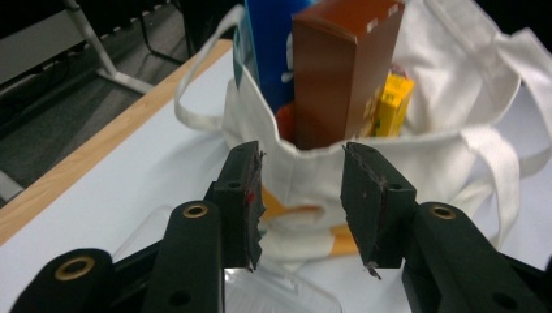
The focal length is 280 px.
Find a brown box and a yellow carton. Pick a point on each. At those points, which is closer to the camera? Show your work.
Brown box: pixel (339, 64), depth ≈ 18.4 cm
Yellow carton: pixel (391, 103), depth ≈ 24.2 cm
Comparison: 18.4 < 24.2
Answer: brown box
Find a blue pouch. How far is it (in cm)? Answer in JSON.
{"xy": [271, 44], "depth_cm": 20.0}
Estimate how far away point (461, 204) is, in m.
0.283
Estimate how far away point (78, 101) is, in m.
1.539
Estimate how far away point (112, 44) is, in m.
1.928
